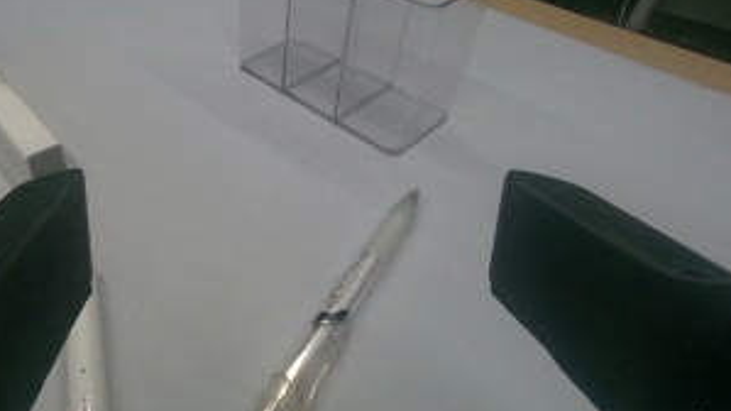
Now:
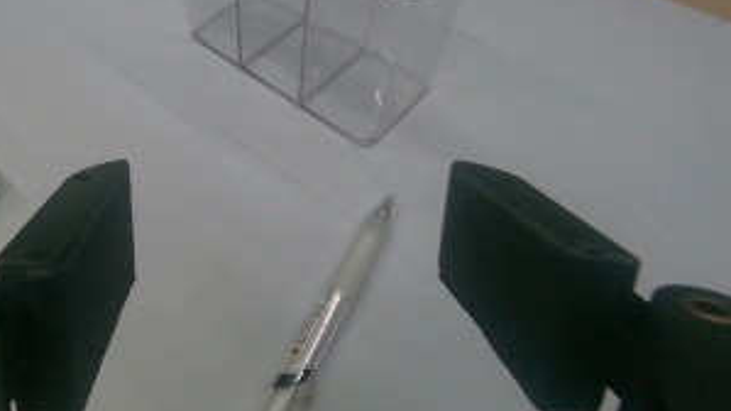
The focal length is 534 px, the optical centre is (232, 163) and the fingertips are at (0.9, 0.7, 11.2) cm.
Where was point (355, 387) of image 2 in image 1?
[386, 337]
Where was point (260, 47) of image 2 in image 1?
[301, 77]
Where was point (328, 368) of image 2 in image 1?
[361, 317]
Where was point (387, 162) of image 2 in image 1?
[412, 168]
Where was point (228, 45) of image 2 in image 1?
[273, 73]
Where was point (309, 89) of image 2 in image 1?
[343, 109]
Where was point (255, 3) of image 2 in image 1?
[298, 49]
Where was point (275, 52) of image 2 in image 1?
[313, 81]
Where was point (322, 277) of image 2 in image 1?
[356, 245]
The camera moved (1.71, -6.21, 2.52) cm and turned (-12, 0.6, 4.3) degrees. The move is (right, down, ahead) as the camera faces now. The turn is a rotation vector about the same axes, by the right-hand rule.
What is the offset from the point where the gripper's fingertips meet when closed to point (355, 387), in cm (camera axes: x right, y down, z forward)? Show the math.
In image 1: (386, 337)
Lens distortion: small
Corrected for the turn = (386, 337) rotated by (12, -0.6, -4.3) degrees = (382, 208)
Parallax in y = 208 - 387 = -179 px
Pixels from centre = 208 - 163 = 45 px
Depth = (focal length * move down - pixels from centre * move ahead) / parallax = (534 * (-6.21) - 45 * 2.52) / (-179) = (-3316.14 - 113.4) / (-179) = -3429.54 / (-179) = 19.2 cm
Right of the camera = (x - centre x) * depth / focal length = (355 - 232) * 19.2 / 534 = 4.4 cm
Down from the camera = (y - centre y) * depth / focal length = (387 - 163) * 19.2 / 534 = 8.1 cm
From the fingertips = (right, down, depth) - fingertips = (4.4, 8.1, 19.2) - (0.9, 0.7, 11.2) = (3.5, 7.4, 8.0) cm
Would closing now pinch that exact spot? no
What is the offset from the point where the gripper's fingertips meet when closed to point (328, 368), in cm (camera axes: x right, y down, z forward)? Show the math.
In image 1: (361, 317)
Lens distortion: small
Corrected for the turn = (361, 317) rotated by (12, -0.6, -4.3) degrees = (357, 192)
Parallax in y = 192 - 368 = -176 px
Pixels from centre = 192 - 163 = 29 px
Depth = (focal length * move down - pixels from centre * move ahead) / parallax = (534 * (-6.21) - 29 * 2.52) / (-176) = (-3316.14 - 73.08) / (-176) = -3389.22 / (-176) = 19.3 cm
Right of the camera = (x - centre x) * depth / focal length = (328 - 232) * 19.3 / 534 = 3.5 cm
Down from the camera = (y - centre y) * depth / focal length = (368 - 163) * 19.3 / 534 = 7.4 cm
From the fingertips = (right, down, depth) - fingertips = (3.5, 7.4, 19.3) - (0.9, 0.7, 11.2) = (2.6, 6.7, 8.1) cm
Would closing now pinch that exact spot? no
